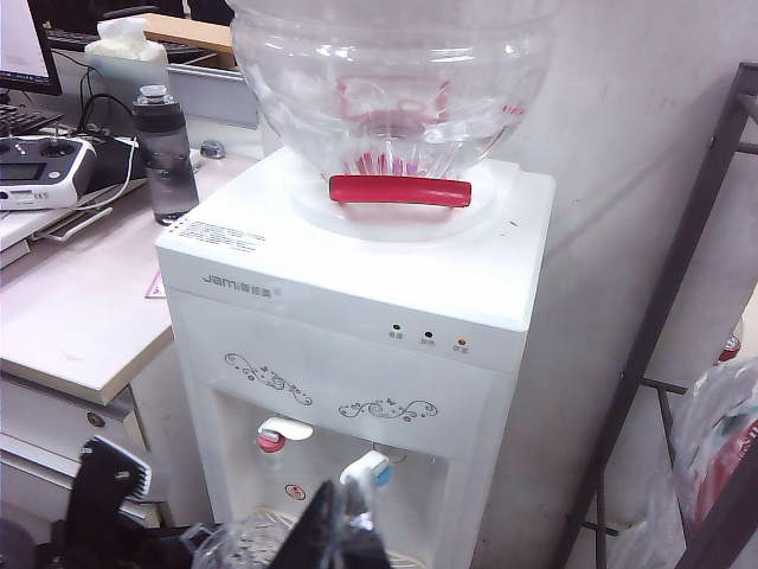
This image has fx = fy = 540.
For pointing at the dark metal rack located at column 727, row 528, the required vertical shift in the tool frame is down.
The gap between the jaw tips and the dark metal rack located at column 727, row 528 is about 0.35 meters.
